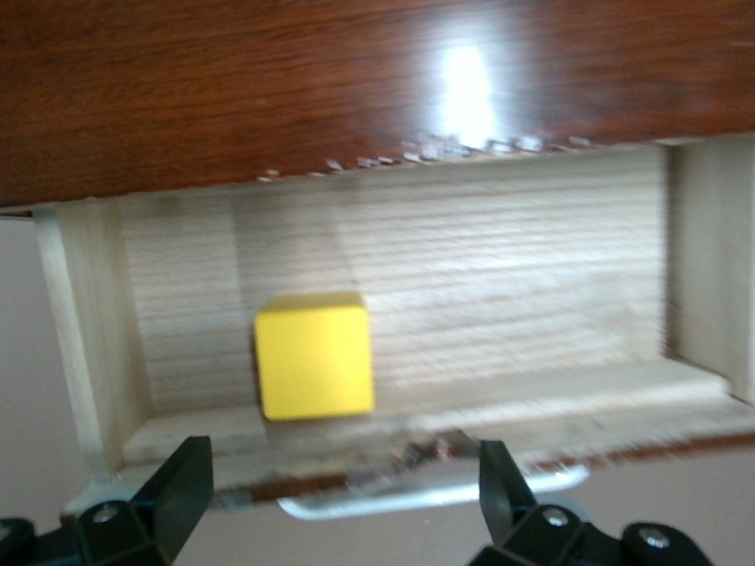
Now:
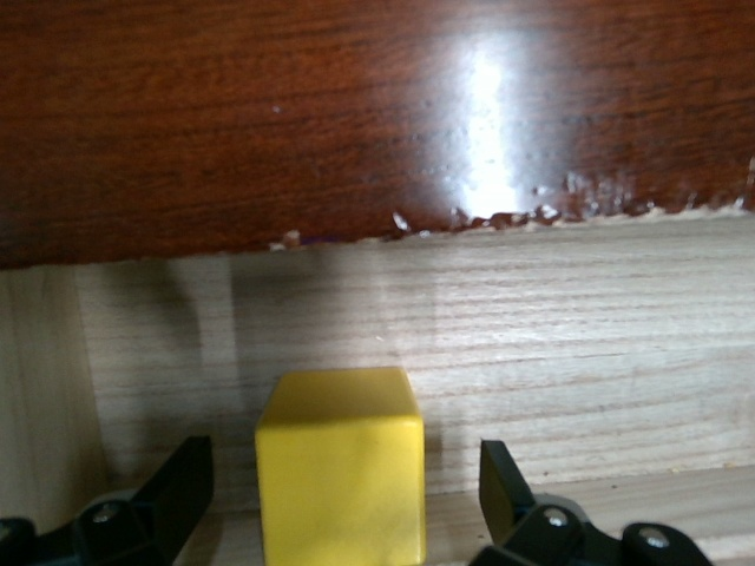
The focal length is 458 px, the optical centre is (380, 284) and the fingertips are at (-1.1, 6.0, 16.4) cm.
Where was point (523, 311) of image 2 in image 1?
[447, 248]
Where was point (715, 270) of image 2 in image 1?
[587, 214]
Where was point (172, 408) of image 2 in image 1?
[194, 325]
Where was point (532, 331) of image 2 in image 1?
[455, 263]
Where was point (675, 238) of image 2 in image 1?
[556, 191]
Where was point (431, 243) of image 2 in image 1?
[376, 198]
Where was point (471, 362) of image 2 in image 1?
[411, 287]
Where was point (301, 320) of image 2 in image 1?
[286, 257]
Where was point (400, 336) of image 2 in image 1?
[358, 268]
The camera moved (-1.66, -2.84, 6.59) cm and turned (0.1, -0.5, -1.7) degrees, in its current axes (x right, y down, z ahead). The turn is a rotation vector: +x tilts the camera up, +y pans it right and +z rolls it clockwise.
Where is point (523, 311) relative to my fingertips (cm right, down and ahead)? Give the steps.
In image 1: (447, 248)
Lens distortion: small
Without the rotation = (447, 248) rotated by (-0.1, 0.5, 1.7) degrees = (452, 251)
Disparity in x = 452 − 523 = -71 px
Pixels from centre = 452 − 380 = 72 px
Depth = (focal length × move right − pixels from centre × move ahead) ÷ disparity = (458 × (-1.66) − 72 × 6.59) ÷ (-71) = (-760.28 − 474.48) ÷ (-71) = -1234.76 ÷ (-71) = 17.4 cm
Right of the camera = (x − centre x) × depth ÷ focal length = (523 − 380) × 17.4 ÷ 458 = 5.4 cm
Down from the camera = (y − centre y) × depth ÷ focal length = (311 − 284) × 17.4 ÷ 458 = 1.0 cm
From the fingertips = (right, down, depth) − fingertips = (5.4, 1.0, 17.4) − (-1.1, 6.0, 16.4) = (6.5, -5.0, 1.0) cm
Is that point where the fingertips would close? no
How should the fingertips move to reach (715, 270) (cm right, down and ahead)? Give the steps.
In image 1: (587, 214)
Lens distortion: small
Without the rotation = (587, 214) rotated by (-0.1, 0.5, 1.7) degrees = (594, 221)
Disparity in x = 594 − 715 = -121 px
Pixels from centre = 594 − 380 = 214 px
Depth = (focal length × move right − pixels from centre × move ahead) ÷ disparity = (458 × (-1.66) − 214 × 6.59) ÷ (-121) = (-760.28 − 1410.26) ÷ (-121) = -2170.54 ÷ (-121) = 17.9 cm
Right of the camera ≈ 13.3 cm
Down from the camera ≈ -0.6 cm
From the fingertips = (right, down, depth) − fingertips = (13.3, -0.6, 17.9) − (-1.1, 6.0, 16.4) = (14.4, -6.6, 1.5) cm
Is that point where the fingertips would close? no
